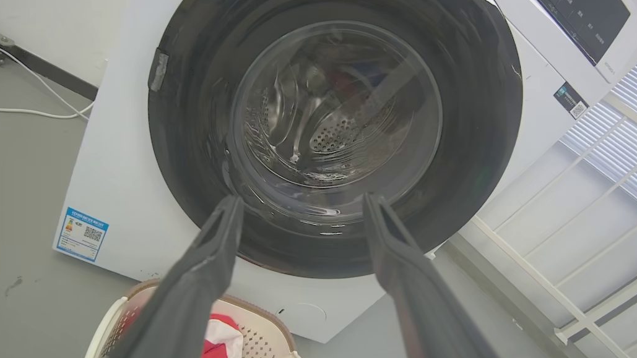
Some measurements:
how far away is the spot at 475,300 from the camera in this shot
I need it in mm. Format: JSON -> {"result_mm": 1459}
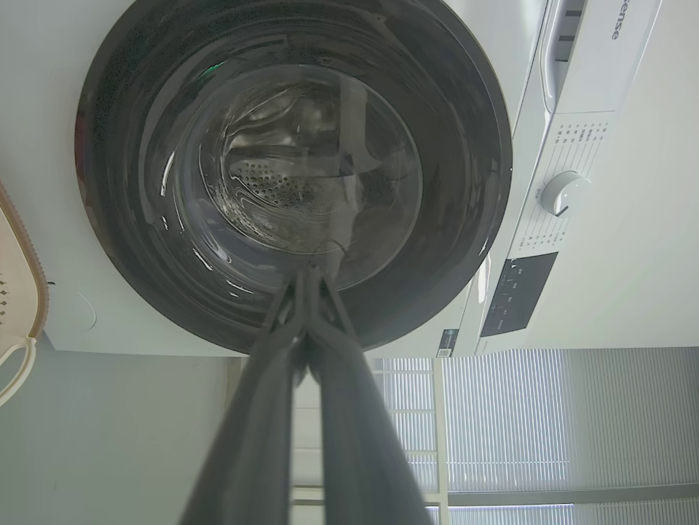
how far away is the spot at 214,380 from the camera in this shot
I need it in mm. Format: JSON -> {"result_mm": 1521}
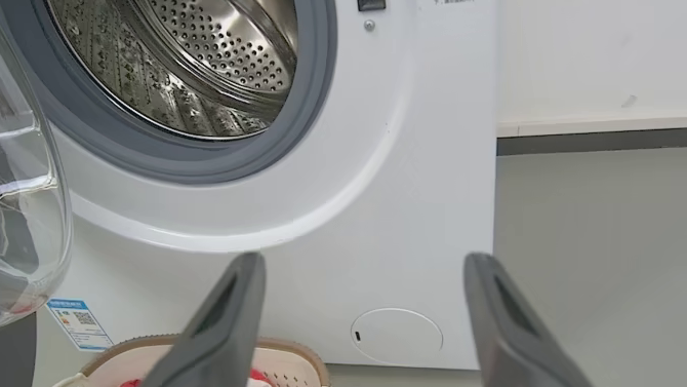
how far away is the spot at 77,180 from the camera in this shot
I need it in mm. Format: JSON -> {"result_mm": 577}
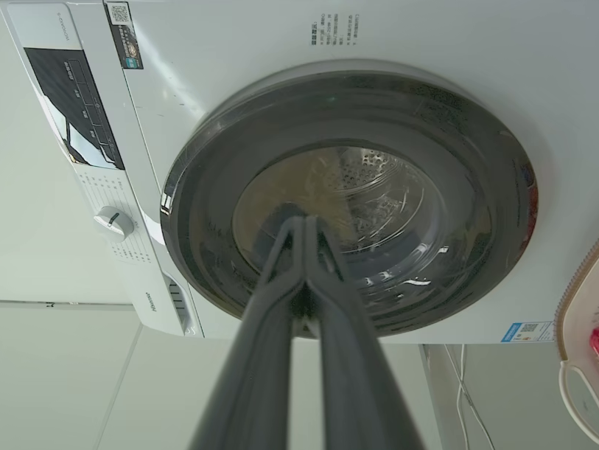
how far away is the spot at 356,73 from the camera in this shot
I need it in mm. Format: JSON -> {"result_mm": 330}
